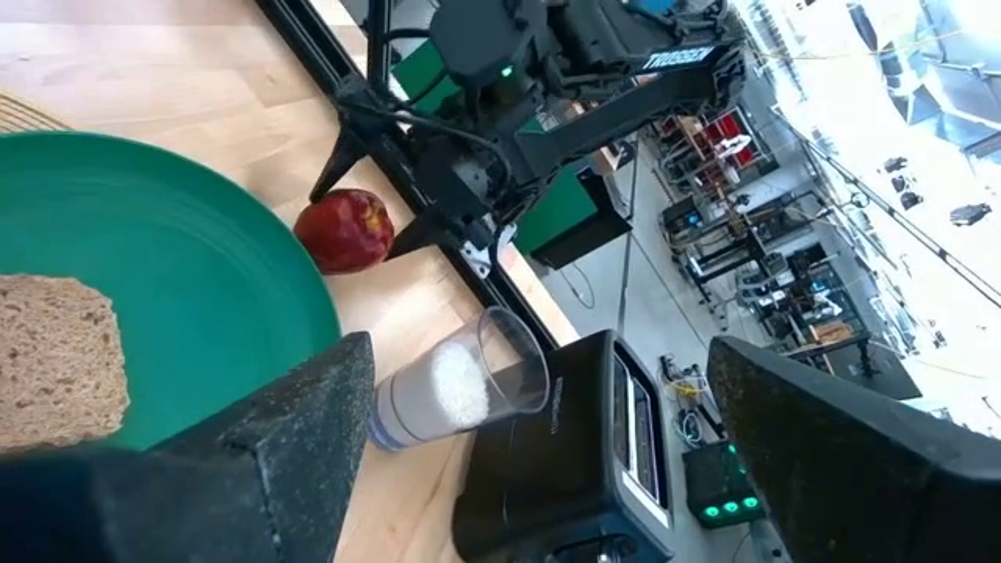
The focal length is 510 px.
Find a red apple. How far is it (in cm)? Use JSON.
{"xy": [341, 229], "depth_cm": 41.0}
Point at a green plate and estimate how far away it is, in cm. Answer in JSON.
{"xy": [122, 218], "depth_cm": 32.6}
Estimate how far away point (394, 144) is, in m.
0.409
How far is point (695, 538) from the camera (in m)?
2.821
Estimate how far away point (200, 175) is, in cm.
36.1
